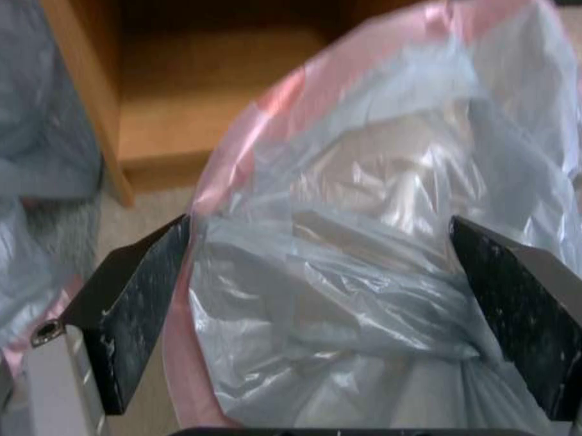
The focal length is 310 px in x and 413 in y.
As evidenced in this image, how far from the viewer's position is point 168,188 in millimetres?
431

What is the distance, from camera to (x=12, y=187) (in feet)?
0.95

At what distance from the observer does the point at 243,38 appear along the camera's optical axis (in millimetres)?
506

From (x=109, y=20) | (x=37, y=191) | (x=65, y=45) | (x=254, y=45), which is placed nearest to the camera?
(x=65, y=45)

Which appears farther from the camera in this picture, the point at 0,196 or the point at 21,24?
the point at 21,24

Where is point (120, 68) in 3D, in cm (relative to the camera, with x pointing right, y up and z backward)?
(-23.1, 15.3, -42.7)

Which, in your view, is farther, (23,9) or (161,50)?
(161,50)

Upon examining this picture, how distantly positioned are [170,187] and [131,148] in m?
0.07

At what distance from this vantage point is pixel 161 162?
38.7 cm

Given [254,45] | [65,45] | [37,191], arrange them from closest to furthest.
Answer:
[65,45]
[37,191]
[254,45]

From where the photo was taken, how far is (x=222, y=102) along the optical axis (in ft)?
1.42

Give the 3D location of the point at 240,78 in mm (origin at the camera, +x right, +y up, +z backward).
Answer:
(-73, 152, -459)

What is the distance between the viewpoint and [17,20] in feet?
1.19

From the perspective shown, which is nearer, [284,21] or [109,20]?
[109,20]

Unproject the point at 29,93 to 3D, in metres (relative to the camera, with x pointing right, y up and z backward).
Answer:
(-0.324, 0.115, -0.388)

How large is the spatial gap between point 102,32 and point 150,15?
159mm

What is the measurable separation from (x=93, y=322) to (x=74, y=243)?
1.276ft

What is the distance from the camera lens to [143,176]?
401 millimetres

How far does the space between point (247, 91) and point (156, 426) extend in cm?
33.1

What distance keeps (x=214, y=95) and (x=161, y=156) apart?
102mm

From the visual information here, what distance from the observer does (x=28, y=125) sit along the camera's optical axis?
15.91 inches

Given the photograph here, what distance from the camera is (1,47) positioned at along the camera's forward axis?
1.128ft

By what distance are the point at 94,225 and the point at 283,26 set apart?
14.58 inches
